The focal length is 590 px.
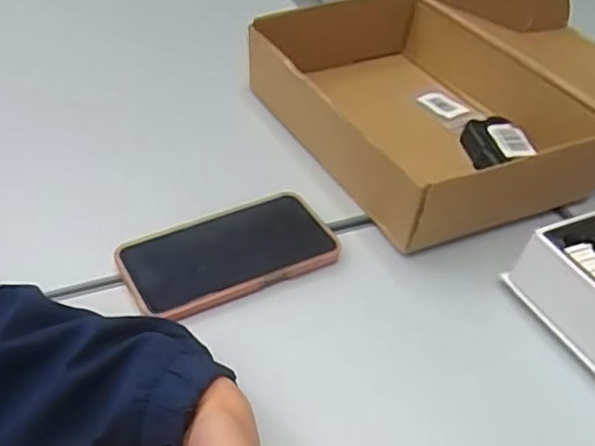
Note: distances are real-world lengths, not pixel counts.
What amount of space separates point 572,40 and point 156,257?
2.067ft

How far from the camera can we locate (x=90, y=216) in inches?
52.72

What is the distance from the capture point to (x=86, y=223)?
1355 mm

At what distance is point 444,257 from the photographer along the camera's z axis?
50.0 centimetres

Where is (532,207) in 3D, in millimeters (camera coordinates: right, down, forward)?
(193, -9, 524)

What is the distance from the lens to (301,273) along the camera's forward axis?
463 millimetres

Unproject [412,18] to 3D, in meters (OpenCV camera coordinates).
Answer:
(0.124, -0.224, 0.732)

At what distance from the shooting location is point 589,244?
44.4 centimetres

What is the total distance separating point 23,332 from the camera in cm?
31.3

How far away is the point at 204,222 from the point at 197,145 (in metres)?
0.707

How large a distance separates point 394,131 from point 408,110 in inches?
1.54

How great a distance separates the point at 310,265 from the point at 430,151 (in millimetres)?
216

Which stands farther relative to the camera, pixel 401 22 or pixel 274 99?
pixel 401 22

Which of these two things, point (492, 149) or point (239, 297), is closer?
point (239, 297)

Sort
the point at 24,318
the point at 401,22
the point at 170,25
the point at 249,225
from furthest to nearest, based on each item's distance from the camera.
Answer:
the point at 170,25 → the point at 401,22 → the point at 249,225 → the point at 24,318

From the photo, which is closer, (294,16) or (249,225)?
(249,225)

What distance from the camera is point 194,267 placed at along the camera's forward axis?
44.6 centimetres

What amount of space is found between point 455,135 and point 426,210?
0.179 metres

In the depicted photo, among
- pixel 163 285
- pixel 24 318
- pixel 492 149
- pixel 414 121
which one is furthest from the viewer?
pixel 414 121

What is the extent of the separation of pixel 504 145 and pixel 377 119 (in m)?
0.125

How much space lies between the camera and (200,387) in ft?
0.989

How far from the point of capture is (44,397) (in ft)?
0.963

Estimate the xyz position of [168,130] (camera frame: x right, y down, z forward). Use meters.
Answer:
(-0.255, -0.174, 1.167)
